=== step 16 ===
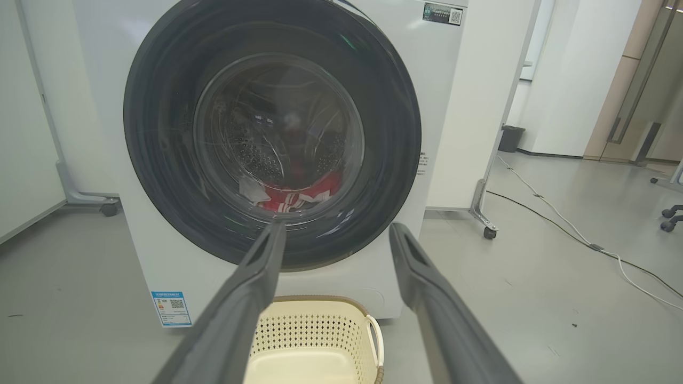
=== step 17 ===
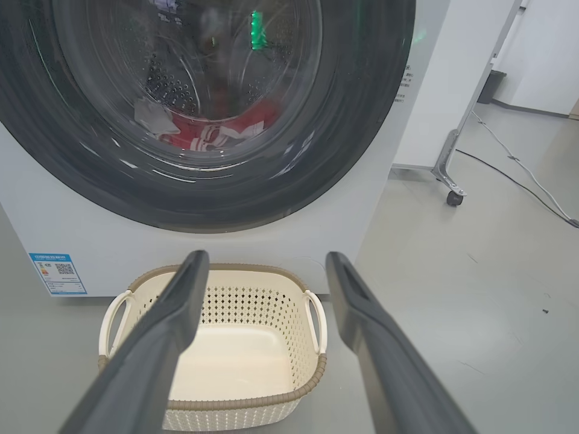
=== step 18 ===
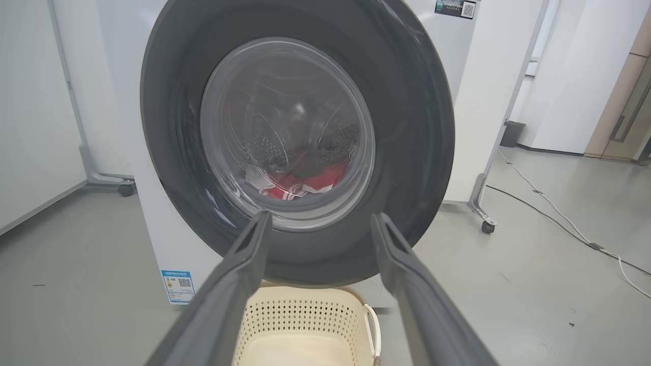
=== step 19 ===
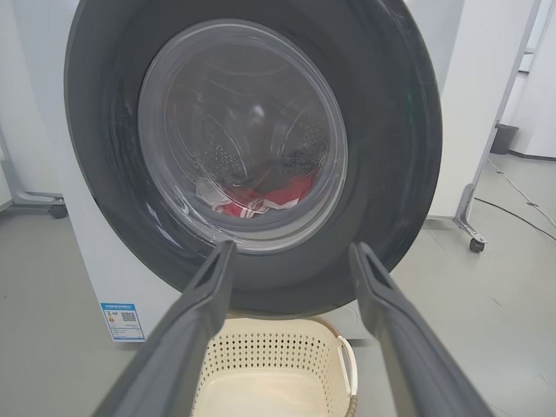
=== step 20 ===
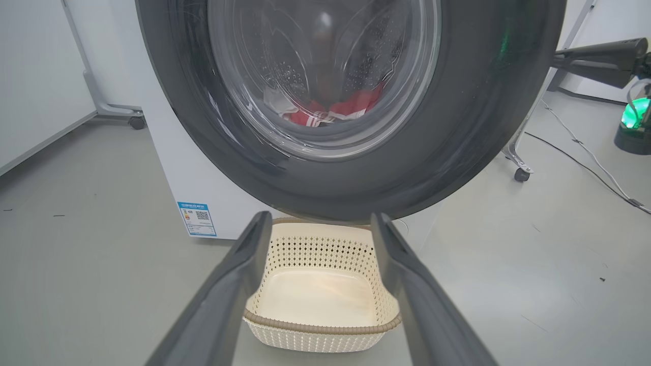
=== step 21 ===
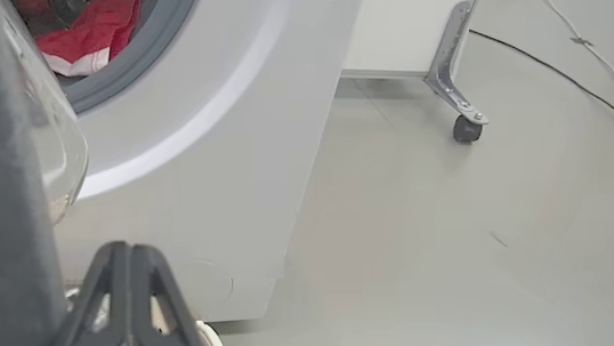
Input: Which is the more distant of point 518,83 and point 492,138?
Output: Point 518,83.
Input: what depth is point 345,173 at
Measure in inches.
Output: About 43.2 inches.
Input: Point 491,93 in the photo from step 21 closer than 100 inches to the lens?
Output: Yes.
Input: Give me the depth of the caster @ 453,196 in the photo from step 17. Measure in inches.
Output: About 45.0 inches.
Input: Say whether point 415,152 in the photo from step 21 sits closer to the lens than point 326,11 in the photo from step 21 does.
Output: No.
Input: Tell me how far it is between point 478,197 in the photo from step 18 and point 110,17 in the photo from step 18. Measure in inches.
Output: About 56.8 inches.
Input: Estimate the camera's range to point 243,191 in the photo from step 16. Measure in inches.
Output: About 21.3 inches.
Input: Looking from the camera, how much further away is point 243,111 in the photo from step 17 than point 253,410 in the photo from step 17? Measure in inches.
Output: About 3.2 inches.
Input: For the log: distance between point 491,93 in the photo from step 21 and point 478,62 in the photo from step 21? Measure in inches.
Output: About 7.5 inches.
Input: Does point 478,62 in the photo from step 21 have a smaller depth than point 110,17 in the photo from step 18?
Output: No.
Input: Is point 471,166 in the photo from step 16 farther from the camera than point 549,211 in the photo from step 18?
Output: No.
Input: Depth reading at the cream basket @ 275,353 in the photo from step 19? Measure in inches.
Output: About 22.7 inches.
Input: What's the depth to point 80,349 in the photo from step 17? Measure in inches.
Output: About 18.7 inches.
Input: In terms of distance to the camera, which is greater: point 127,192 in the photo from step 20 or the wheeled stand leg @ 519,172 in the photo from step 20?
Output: The wheeled stand leg @ 519,172 in the photo from step 20.
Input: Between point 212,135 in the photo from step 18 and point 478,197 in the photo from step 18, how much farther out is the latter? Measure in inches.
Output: About 31.1 inches.
